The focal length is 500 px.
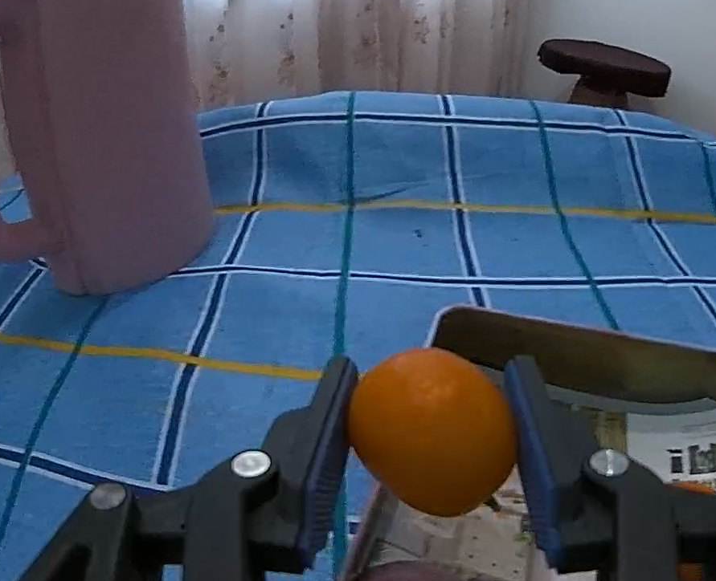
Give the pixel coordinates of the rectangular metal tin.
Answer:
[605,353]

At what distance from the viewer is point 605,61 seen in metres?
1.665

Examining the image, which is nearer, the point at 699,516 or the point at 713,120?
the point at 699,516

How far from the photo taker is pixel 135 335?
10.17 inches

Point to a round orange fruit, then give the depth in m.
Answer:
(433, 429), 0.093 m

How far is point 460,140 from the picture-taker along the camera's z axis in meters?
0.362

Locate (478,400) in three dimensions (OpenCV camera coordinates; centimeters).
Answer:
(2.4, 2.3, 9.7)

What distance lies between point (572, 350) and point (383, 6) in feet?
4.442

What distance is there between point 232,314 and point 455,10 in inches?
75.59

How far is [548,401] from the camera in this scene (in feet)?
0.311

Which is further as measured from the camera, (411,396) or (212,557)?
(411,396)

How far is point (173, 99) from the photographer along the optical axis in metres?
0.271

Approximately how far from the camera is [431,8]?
1500 mm

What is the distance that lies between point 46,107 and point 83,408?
160mm

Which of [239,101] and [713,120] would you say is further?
[713,120]

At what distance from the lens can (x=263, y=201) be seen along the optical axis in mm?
367

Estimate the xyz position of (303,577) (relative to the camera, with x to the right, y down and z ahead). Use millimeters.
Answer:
(-24, 106, 159)

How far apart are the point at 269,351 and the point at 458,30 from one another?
196.1cm

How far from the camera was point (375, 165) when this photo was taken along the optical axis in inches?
14.28
